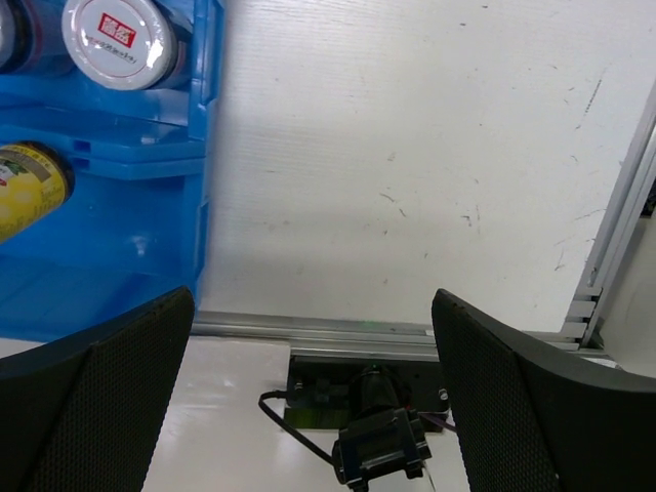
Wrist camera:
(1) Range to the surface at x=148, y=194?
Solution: About 0.376 metres from the camera.
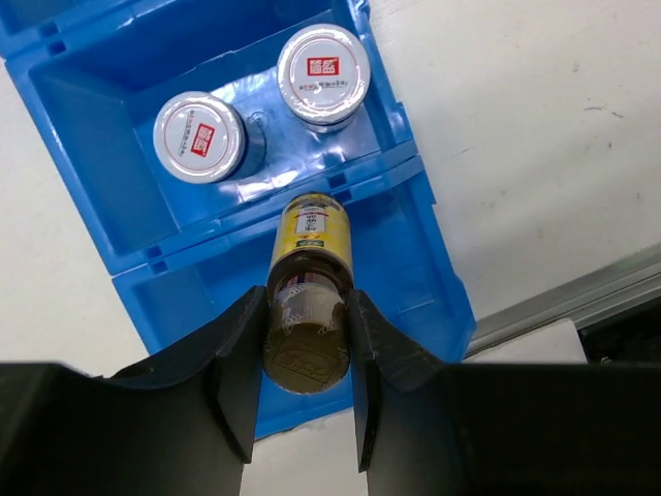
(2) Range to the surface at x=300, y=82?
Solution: About 0.263 metres from the camera.
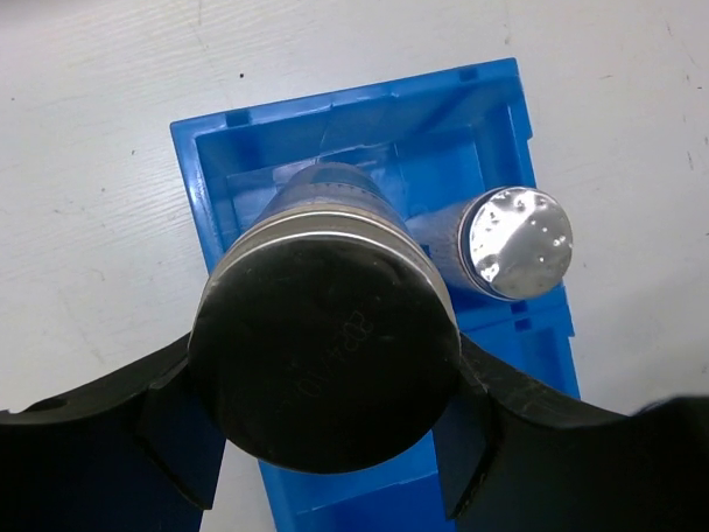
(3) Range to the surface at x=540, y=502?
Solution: About 0.061 metres from the camera.
